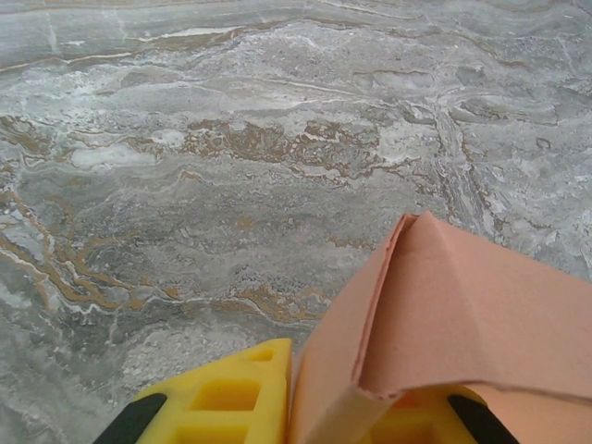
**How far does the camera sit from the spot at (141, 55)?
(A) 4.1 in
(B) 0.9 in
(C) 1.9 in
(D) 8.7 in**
(D) 8.7 in

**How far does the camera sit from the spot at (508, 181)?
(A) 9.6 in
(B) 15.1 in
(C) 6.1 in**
(A) 9.6 in

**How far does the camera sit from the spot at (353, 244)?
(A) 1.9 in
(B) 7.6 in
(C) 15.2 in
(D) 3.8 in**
(B) 7.6 in

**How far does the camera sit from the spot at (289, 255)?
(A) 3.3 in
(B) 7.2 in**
(B) 7.2 in

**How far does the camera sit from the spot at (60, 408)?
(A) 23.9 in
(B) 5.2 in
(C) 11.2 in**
(B) 5.2 in

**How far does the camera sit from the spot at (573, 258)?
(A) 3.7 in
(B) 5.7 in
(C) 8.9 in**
(C) 8.9 in

